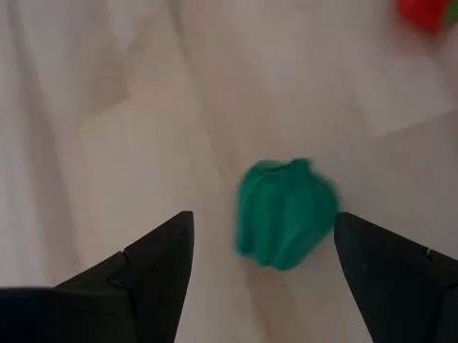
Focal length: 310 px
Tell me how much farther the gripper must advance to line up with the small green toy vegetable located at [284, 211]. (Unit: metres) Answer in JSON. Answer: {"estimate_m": 0.029}
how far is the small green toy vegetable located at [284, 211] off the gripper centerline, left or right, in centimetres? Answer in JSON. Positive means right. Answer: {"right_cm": 1.1}
